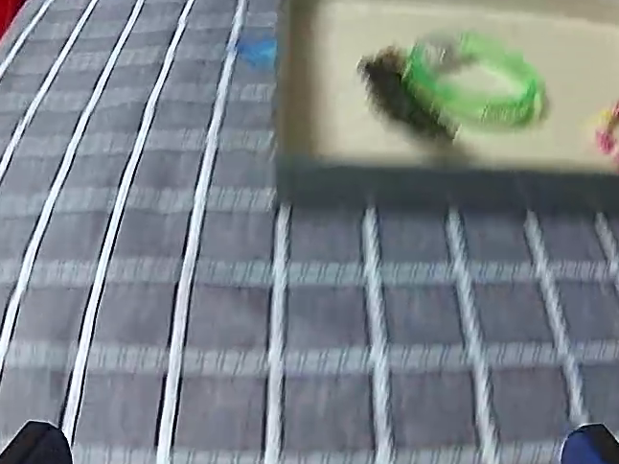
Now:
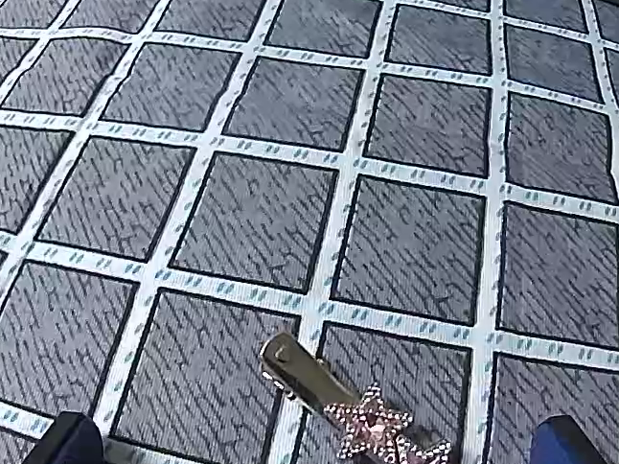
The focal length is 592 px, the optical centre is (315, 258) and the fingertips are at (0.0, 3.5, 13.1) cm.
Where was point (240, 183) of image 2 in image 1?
out of view
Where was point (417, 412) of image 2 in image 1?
out of view
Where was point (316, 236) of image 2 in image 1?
out of view
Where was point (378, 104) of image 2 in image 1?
[285, 405]
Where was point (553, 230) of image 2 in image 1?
out of view
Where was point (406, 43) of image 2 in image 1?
[298, 331]
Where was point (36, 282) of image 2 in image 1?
out of view
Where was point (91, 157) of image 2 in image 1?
out of view
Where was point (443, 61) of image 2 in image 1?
[330, 342]
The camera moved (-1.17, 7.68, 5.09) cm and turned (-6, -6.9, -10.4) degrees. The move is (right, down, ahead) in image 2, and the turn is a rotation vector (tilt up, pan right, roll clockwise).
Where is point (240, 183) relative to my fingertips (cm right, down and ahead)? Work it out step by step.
Match in image 1: out of view, so can't triangulate
Depth by eye ≈ 15.3 cm
Right of the camera = (x - centre x) · depth / focal length = (240 - 315) · 15.3 / 592 = -1.9 cm
Down from the camera = (y - centre y) · depth / focal length = (183 - 258) · 15.3 / 592 = -1.9 cm
Offset = (right, down, depth) - fingertips = (-1.9, -1.9, 15.3) - (0.0, 3.5, 13.1) = (-1.9, -5.4, 2.2) cm
Is that point where the fingertips would close? no
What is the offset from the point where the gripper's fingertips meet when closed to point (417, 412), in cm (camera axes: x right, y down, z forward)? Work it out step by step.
Match in image 1: out of view, so can't triangulate
Depth by eye ≈ 12.2 cm
Right of the camera ≈ 2.2 cm
Down from the camera ≈ 3.3 cm
Offset = (right, down, depth) - fingertips = (2.2, 3.3, 12.2) - (0.0, 3.5, 13.1) = (2.2, -0.2, -0.9) cm
Is that point where the fingertips would close? maybe
